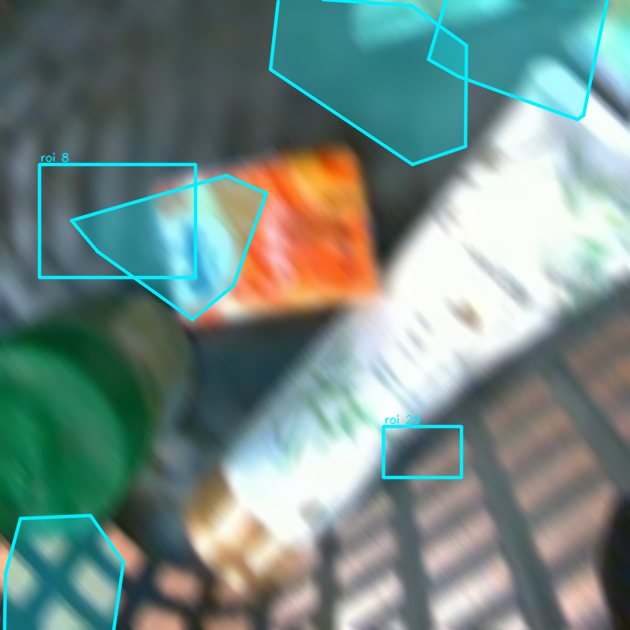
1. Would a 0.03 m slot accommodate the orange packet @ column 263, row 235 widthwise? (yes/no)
no
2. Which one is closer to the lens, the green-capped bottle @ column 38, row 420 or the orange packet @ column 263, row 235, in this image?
the green-capped bottle
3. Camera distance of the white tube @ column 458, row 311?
around 0.235 m
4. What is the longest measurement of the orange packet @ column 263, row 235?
around 0.079 m
